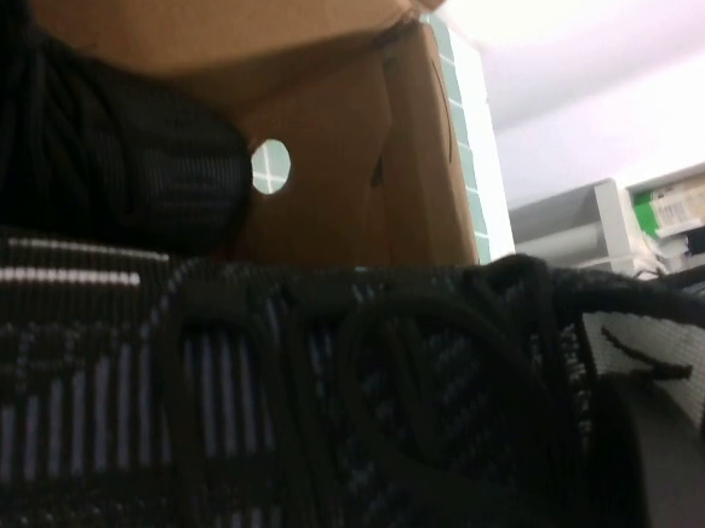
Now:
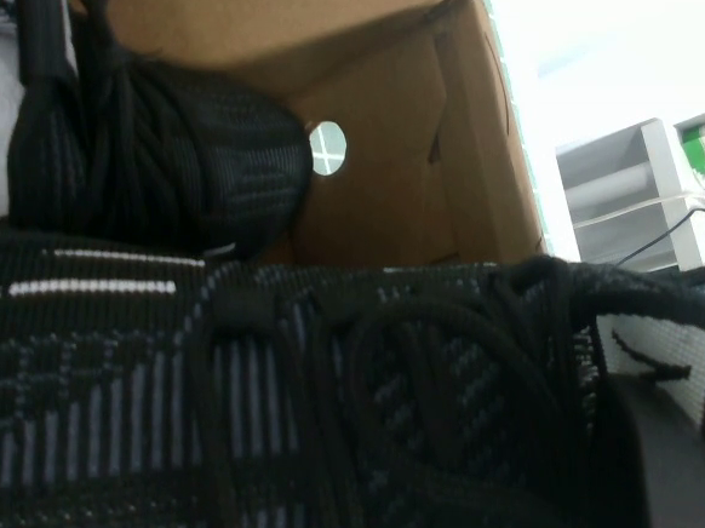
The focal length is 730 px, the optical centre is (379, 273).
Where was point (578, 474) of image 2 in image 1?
moved
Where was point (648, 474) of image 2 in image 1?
on the gripper
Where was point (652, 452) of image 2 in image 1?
on the gripper
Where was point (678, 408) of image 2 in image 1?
on the gripper
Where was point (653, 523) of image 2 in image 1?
on the gripper
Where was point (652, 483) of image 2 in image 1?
on the gripper
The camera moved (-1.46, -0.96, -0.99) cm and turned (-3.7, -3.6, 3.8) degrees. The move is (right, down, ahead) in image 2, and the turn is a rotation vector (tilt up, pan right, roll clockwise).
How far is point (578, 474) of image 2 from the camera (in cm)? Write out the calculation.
Same point in image 1: it moved, so can't triangulate
Depth: about 11.0 cm
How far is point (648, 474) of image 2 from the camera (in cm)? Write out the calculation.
Same point in image 1: it moves with the camera, so can't triangulate
Depth: about 8.1 cm
